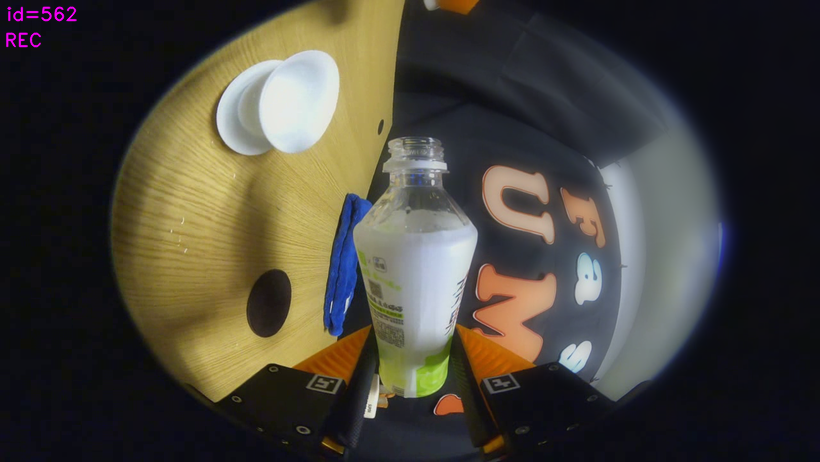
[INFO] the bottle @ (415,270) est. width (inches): 2.0
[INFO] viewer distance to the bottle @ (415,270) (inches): 3.2
